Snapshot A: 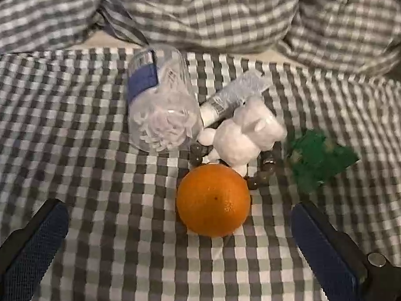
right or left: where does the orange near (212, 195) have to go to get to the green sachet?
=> right
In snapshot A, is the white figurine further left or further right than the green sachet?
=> left
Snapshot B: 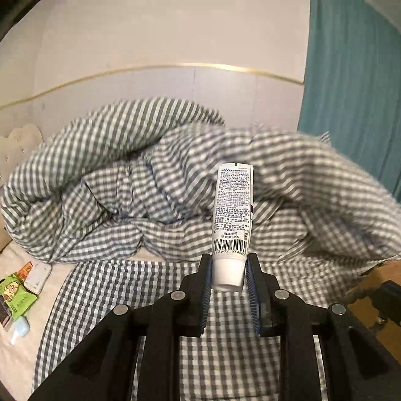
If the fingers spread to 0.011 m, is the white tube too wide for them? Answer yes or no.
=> yes
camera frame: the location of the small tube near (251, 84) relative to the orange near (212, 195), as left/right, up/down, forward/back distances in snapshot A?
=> right: 0.060 m, up: 0.095 m, forward: 0.119 m
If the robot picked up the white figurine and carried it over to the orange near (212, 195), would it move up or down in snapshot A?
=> down
